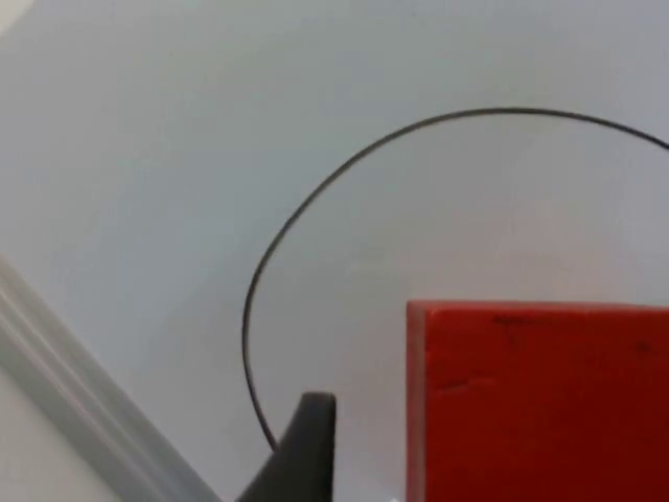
| the surface at [442, 175] distance from lens (cm) | 15.8 |
| depth of the surface at [160, 181] (cm) | 15.9 |
| the surface at [37, 307] camera range (cm) | 15.8 |
